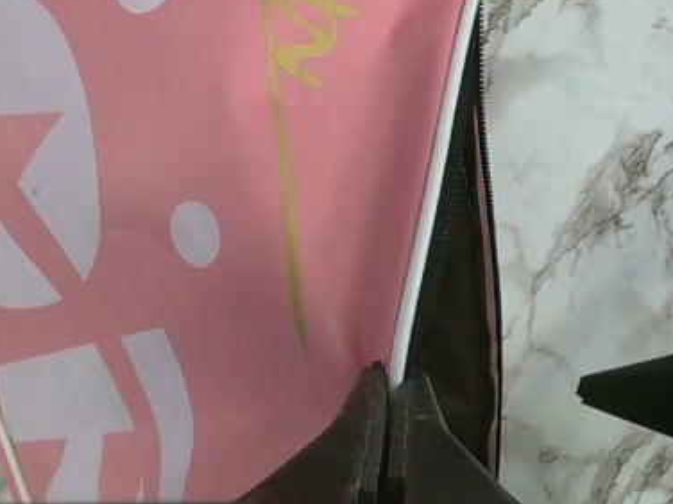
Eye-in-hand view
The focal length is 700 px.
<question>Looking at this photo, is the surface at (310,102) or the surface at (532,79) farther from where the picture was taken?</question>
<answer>The surface at (532,79).</answer>
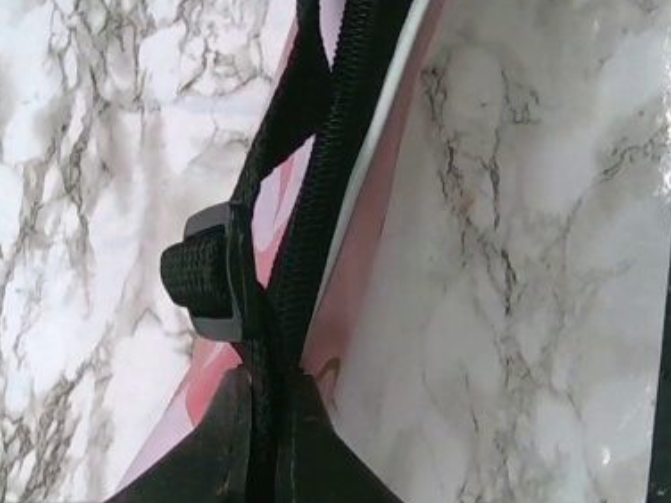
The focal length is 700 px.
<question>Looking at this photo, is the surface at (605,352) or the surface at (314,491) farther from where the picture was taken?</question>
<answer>The surface at (605,352).</answer>
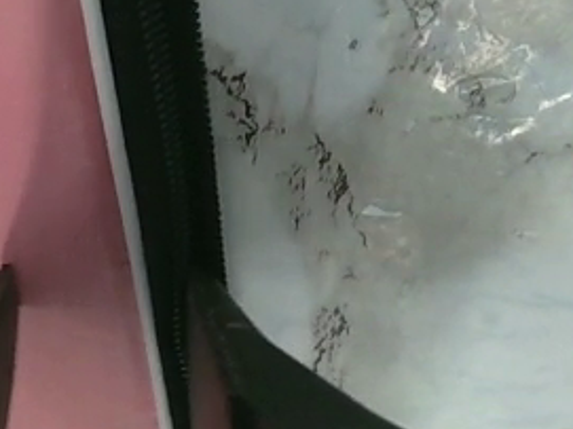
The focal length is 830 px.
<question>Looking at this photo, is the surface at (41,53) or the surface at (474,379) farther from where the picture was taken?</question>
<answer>The surface at (474,379).</answer>
